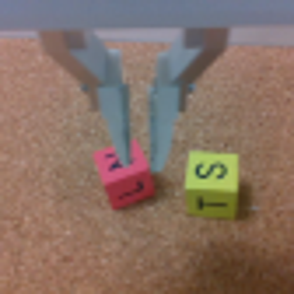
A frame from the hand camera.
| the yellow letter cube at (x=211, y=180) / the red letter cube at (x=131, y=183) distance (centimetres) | 6 |
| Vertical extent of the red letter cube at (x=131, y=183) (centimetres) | 4 |
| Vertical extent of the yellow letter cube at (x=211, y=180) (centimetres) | 4 |
